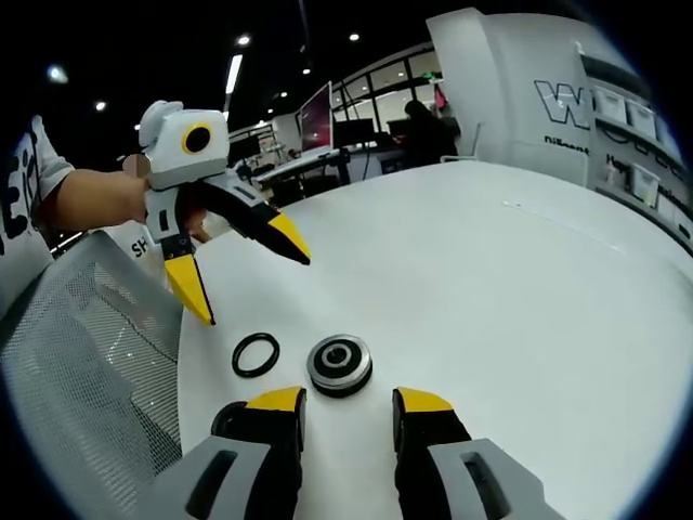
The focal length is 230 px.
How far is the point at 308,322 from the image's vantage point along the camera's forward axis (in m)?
0.201

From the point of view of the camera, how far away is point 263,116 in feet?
12.215

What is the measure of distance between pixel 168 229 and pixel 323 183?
7.937 feet

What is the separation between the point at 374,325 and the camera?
183 millimetres

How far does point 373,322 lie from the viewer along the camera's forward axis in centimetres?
18.7

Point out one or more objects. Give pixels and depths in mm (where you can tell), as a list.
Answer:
- wheel (338, 363): 136 mm
- ring (256, 354)

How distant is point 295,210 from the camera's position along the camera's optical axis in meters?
0.549

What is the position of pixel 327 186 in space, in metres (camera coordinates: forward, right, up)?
(2.294, -0.226, 0.945)

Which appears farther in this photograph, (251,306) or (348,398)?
(251,306)

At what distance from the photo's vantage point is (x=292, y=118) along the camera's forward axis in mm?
4047

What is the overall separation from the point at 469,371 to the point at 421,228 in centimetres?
23.7

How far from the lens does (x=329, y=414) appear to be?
12.5cm

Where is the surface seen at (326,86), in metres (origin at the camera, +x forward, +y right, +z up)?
(0.525, -0.069, 0.589)

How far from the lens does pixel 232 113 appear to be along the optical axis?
3.078m

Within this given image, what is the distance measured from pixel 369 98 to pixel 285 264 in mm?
4137

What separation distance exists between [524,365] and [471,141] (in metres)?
2.301

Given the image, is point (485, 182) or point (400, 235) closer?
point (400, 235)

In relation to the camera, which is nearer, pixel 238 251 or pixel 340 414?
pixel 340 414
